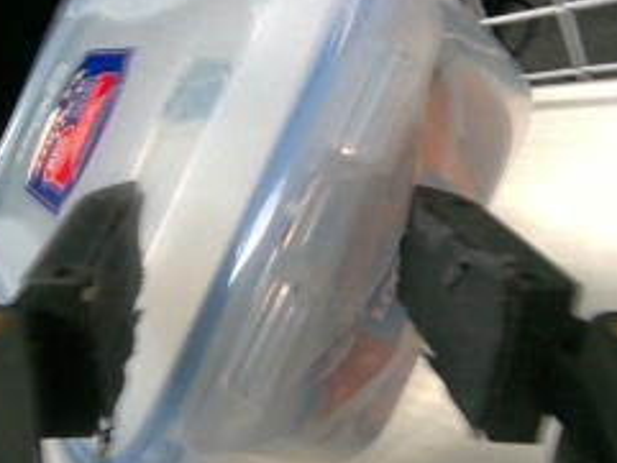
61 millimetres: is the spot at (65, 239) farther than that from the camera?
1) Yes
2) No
1)
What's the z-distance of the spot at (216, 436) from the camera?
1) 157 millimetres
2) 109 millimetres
2)
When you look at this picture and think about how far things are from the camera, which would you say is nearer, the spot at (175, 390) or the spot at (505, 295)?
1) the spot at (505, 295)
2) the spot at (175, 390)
1)
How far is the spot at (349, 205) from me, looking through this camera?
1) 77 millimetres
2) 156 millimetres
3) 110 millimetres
3)
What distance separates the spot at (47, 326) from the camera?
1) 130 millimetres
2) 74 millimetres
2)
